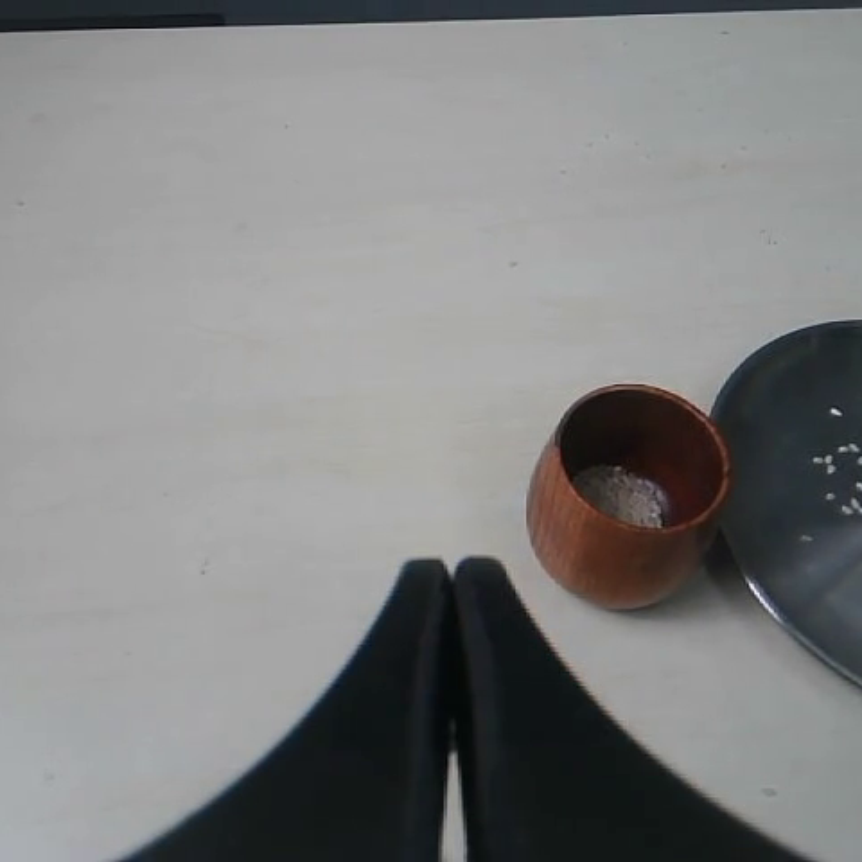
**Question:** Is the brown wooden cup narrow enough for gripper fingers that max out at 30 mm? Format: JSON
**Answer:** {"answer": false}

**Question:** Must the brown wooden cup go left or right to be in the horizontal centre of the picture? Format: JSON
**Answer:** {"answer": "left"}

